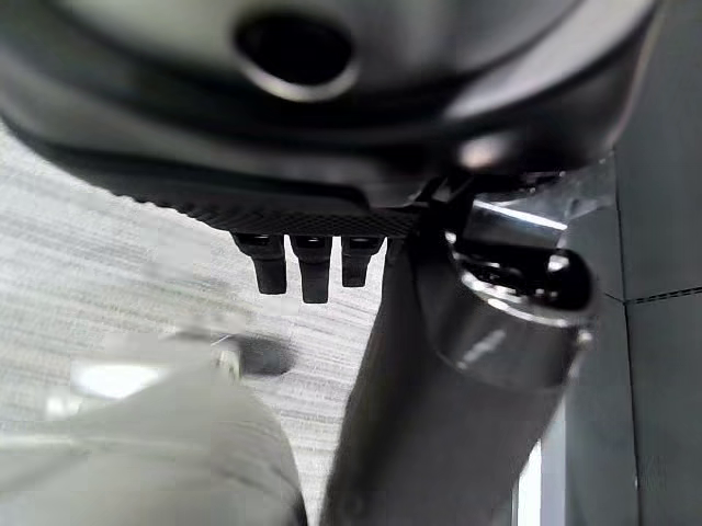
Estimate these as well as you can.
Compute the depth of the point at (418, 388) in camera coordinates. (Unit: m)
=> 0.073 m from the camera.
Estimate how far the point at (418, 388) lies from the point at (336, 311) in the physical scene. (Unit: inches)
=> About 22.6 in.
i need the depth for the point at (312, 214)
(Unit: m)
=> Depth: 0.076 m.
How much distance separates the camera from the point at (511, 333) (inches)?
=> I'd say 2.5 in.
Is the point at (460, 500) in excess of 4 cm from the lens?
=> yes
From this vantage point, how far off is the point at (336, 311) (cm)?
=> That's 64.2 cm.
